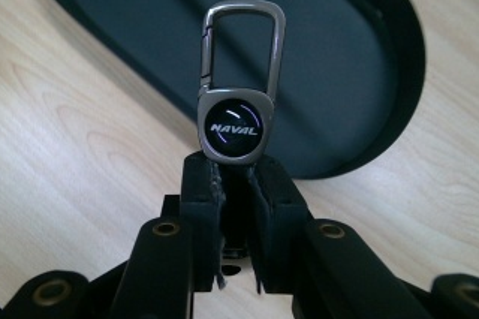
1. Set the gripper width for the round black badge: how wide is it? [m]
0.014
